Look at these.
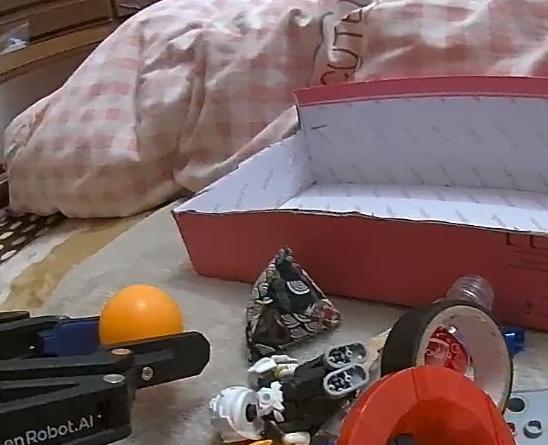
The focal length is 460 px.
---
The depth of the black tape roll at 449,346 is 15.0 cm.
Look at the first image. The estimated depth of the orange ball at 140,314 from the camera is 18.2 cm.
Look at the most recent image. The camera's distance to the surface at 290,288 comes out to 21.0 cm.
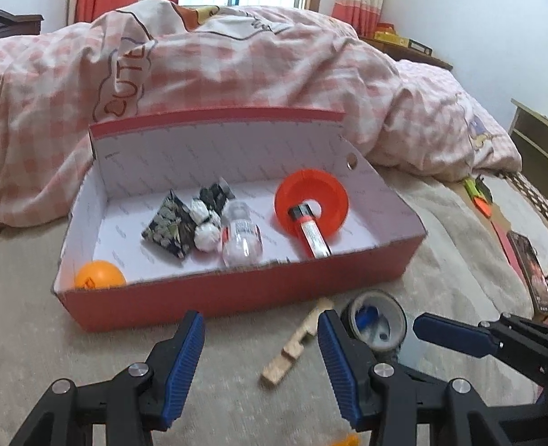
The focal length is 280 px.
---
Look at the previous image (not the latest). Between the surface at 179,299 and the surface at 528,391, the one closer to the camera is the surface at 528,391.
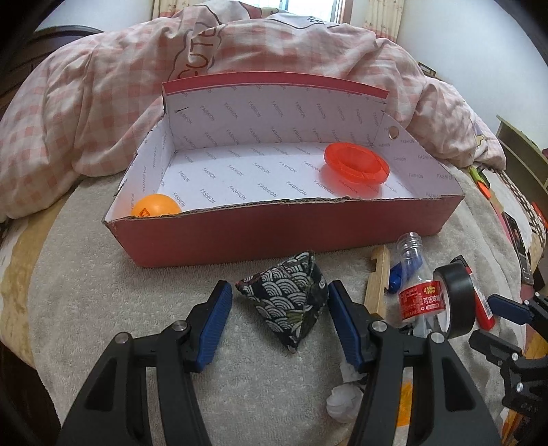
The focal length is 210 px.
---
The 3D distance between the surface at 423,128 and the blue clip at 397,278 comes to 27.7 cm.
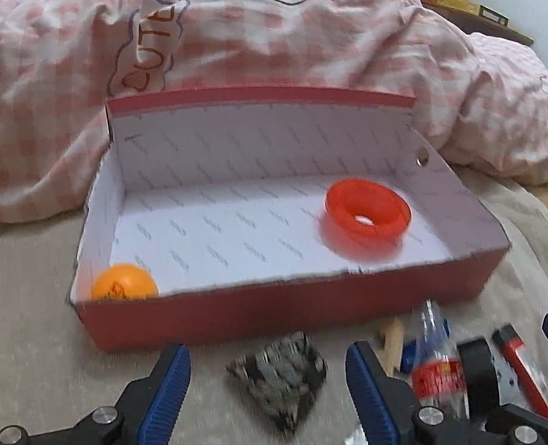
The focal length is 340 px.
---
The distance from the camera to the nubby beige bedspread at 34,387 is 14.5 cm.
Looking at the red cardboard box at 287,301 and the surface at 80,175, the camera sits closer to the red cardboard box at 287,301.
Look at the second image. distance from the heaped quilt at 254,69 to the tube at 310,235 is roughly 19.2 cm
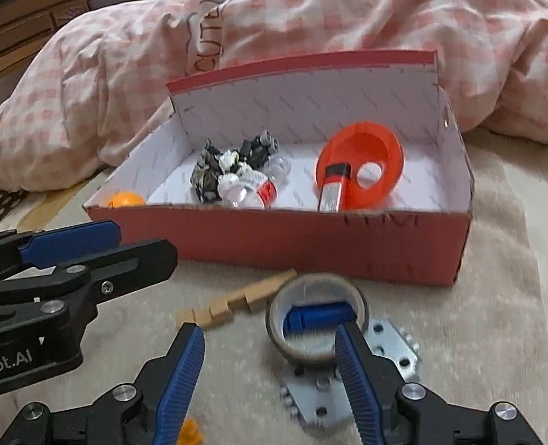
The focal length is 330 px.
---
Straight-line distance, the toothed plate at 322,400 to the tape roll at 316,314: 4.5 cm.
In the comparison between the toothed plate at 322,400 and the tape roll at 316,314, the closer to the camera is the toothed plate.
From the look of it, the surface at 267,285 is 18.2 cm from the camera.
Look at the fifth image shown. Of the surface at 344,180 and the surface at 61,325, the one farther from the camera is the surface at 344,180.
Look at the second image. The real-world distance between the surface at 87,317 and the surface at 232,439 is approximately 12.0 cm.
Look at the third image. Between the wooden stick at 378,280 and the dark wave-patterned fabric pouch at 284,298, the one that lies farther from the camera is the wooden stick.
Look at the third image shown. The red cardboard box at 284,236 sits 12.3 cm from the camera.
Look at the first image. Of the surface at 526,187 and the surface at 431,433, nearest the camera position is the surface at 431,433.
